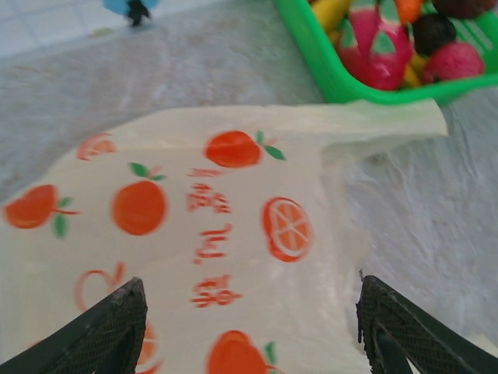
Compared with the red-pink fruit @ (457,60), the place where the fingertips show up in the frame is lower.
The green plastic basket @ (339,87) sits 35.7 centimeters from the camera.
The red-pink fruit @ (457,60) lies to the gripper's right.
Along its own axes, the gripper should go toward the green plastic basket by 10.5 centimeters to the right and 1.4 centimeters up.
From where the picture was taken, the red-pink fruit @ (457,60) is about 37.7 centimeters away.
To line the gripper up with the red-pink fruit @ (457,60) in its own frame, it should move 25.8 centimeters to the right and 4.1 centimeters up.
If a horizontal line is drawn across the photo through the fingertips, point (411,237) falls above it.
